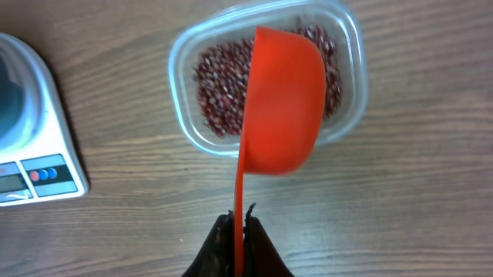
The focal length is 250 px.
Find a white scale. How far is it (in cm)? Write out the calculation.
Pixel: (41, 172)
Edge pixels: (43, 63), (43, 201)
Size in the image = 201 - 63 = 138 px
Actual size: about 18.2 cm
Depth = focal length * actual size / size in the image = 250 * 18.2 / 138 = 33.0 cm
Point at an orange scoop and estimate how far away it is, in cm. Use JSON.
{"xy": [286, 79], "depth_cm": 9.5}
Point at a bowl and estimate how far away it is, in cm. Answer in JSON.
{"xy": [229, 26], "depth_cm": 20.2}
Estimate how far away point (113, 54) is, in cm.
29.6
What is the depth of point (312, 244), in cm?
29.7
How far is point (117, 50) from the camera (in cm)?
29.4
